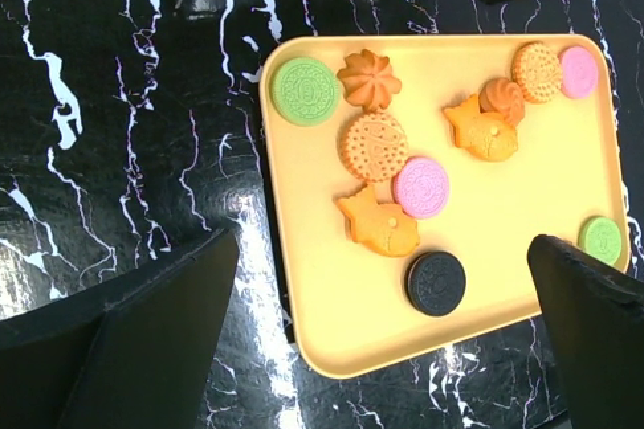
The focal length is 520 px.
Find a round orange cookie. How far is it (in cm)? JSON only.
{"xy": [375, 146], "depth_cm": 34.7}
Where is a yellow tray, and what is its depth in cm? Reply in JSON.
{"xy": [357, 325], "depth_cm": 34.7}
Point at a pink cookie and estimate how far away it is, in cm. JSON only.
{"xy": [422, 186], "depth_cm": 36.6}
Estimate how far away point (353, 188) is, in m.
0.35
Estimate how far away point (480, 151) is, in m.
0.38
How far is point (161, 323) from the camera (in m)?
0.10
